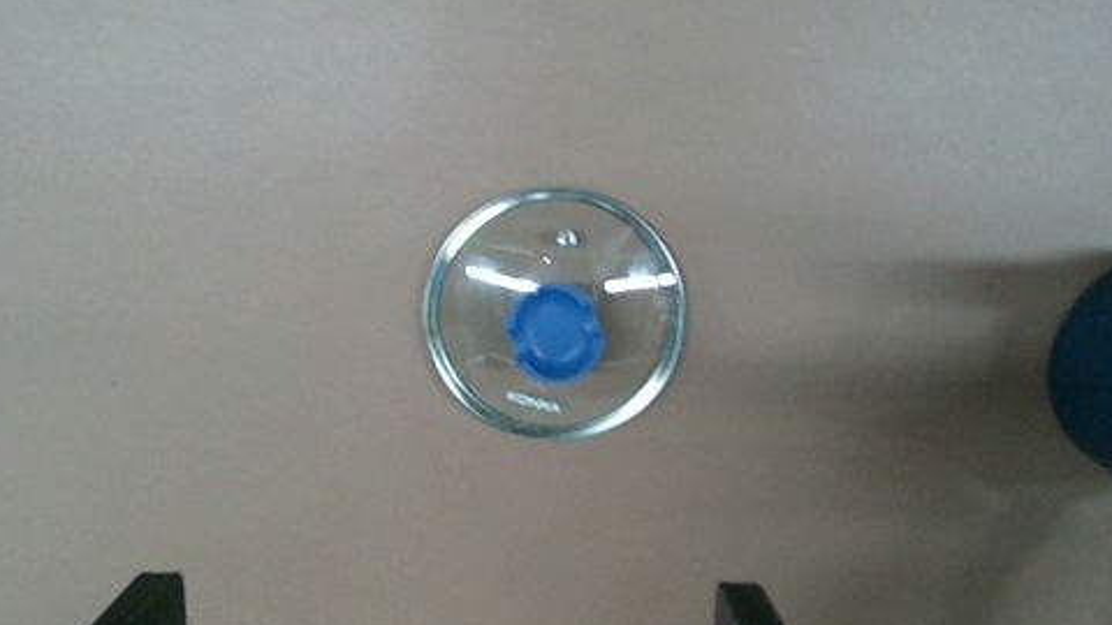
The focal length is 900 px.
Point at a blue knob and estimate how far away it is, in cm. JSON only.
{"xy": [554, 329], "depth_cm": 55.0}
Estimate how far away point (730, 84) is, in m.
0.572
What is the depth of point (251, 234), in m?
0.600
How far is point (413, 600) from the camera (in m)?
0.645
